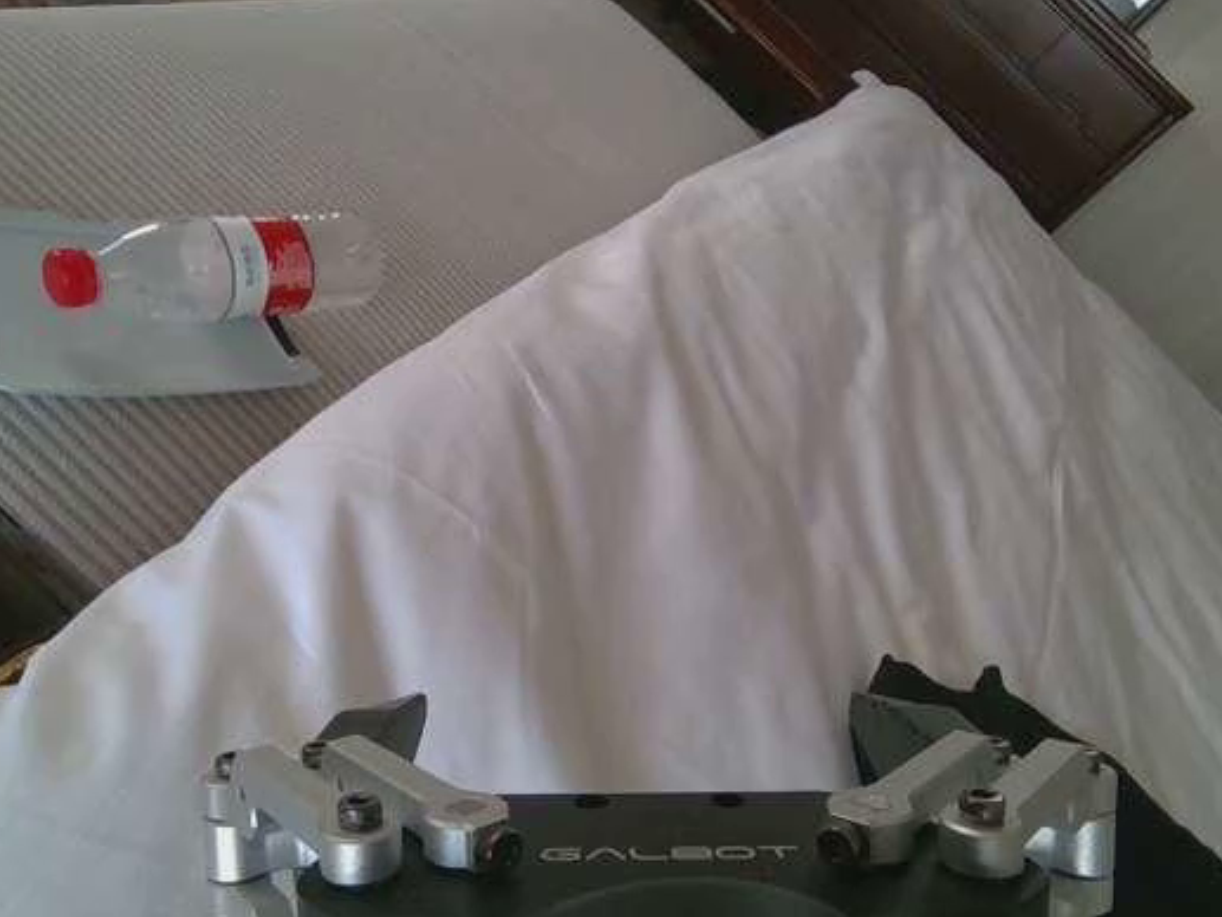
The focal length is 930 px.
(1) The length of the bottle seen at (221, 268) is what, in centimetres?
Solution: 20.9 cm
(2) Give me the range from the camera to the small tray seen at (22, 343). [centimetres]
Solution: 49.8 cm
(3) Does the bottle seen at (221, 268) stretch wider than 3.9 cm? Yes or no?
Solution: yes
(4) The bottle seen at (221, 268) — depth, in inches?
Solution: 22.1 in
